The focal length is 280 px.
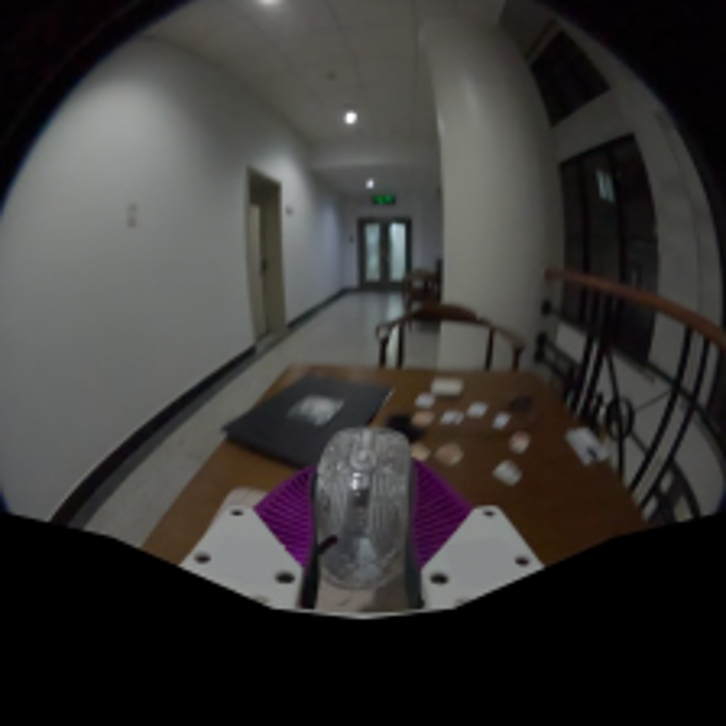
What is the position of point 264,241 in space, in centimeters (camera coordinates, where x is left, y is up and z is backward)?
(131.1, 159.0, -334.8)

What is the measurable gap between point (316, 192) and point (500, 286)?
412.6 centimetres

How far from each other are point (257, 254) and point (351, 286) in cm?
400.2

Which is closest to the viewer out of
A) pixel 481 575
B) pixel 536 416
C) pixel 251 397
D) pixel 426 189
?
pixel 481 575

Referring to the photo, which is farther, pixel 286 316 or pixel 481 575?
pixel 286 316

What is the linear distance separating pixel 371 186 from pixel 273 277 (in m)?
3.324

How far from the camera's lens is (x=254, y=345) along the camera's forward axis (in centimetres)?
309.9

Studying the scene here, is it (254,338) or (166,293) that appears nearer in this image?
(166,293)

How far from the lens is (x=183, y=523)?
27.2 centimetres

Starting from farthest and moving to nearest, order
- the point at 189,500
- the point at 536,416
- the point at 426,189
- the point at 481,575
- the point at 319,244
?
1. the point at 426,189
2. the point at 319,244
3. the point at 536,416
4. the point at 189,500
5. the point at 481,575

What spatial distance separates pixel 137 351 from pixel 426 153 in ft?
14.617

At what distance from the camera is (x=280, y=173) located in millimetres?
2879

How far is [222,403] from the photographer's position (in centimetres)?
208.7

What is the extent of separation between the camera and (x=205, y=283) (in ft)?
6.788

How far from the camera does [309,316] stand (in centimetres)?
489.7

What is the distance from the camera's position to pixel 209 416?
6.181ft

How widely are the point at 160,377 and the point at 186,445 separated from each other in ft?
1.802

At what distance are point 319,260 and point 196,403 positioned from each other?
3.793 metres

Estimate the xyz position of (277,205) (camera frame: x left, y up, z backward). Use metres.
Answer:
(1.104, 1.996, -3.114)

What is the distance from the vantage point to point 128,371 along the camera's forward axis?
1.335 m

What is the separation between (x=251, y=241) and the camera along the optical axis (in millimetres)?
3026

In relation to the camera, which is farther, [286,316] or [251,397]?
[286,316]

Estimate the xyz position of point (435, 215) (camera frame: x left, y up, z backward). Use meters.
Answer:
(-1.743, 3.529, -6.041)
